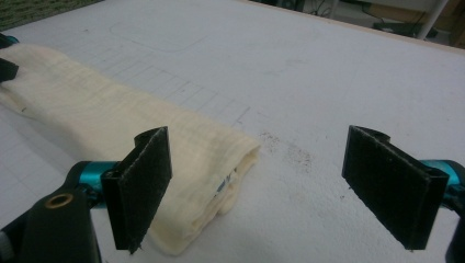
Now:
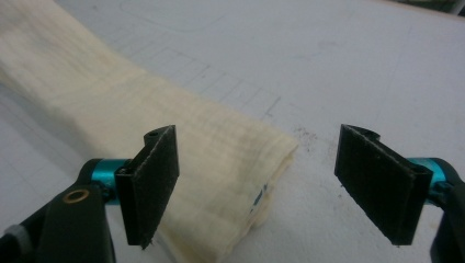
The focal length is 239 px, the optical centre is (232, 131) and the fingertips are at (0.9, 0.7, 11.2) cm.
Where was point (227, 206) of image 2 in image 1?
[195, 193]
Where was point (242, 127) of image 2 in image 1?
[214, 131]
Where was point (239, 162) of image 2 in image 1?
[209, 160]
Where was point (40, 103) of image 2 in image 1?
[40, 112]
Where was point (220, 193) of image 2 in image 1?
[191, 184]
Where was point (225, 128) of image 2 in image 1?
[199, 132]
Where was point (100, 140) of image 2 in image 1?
[91, 144]
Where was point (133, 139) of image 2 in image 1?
[119, 143]
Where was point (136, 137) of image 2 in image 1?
[122, 141]
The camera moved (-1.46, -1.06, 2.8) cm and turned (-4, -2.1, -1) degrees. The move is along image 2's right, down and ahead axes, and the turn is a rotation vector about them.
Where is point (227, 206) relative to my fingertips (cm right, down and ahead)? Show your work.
In image 1: (195, 193)
Lens distortion: small
Corrected for the turn = (195, 193) rotated by (4, 2.1, 1) degrees = (204, 175)
Parallax in y = 175 - 206 = -31 px
Pixels from centre = 175 - 131 = 44 px
Depth = (focal length * move down - pixels from centre * move ahead) / parallax = (239 * (-1.06) - 44 * 2.8) / (-31) = (-253.34 - 123.2) / (-31) = -376.54 / (-31) = 12.1 cm
Right of the camera = (x - centre x) * depth / focal length = (227 - 232) * 12.1 / 239 = -0.3 cm
Down from the camera = (y - centre y) * depth / focal length = (206 - 131) * 12.1 / 239 = 3.8 cm
Offset = (right, down, depth) - fingertips = (-0.3, 3.8, 12.1) - (0.9, 0.7, 11.2) = (-1.2, 3.1, 0.9) cm
Would closing now pinch that exact spot? no
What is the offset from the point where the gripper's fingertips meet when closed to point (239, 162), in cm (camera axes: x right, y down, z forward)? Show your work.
In image 1: (209, 160)
Lens distortion: small
Corrected for the turn = (209, 160) rotated by (4, 2.1, 1) degrees = (218, 143)
Parallax in x = 218 - 239 = -21 px
Pixels from centre = 218 - 232 = -14 px
Depth = (focal length * move right - pixels from centre * move ahead) / parallax = (239 * (-1.46) - (-14) * 2.8) / (-21) = (-348.94 - (-39.2)) / (-21) = -309.74 / (-21) = 14.7 cm
Right of the camera = (x - centre x) * depth / focal length = (239 - 232) * 14.7 / 239 = 0.4 cm
Down from the camera = (y - centre y) * depth / focal length = (162 - 131) * 14.7 / 239 = 1.9 cm
Offset = (right, down, depth) - fingertips = (0.4, 1.9, 14.7) - (0.9, 0.7, 11.2) = (-0.5, 1.2, 3.5) cm
Would closing now pinch that exact spot? no
